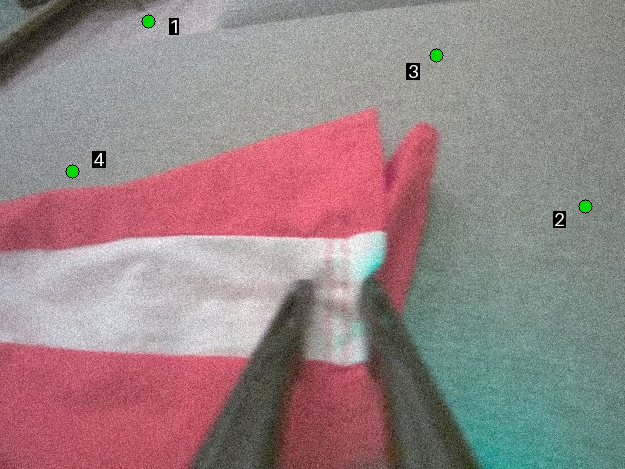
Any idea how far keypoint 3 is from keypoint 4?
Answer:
~27.7 cm
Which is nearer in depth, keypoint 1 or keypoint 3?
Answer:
keypoint 3
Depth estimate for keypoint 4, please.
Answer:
~25.6 cm
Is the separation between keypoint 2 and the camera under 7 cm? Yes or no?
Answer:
no
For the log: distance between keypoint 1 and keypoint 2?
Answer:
~233.7 cm
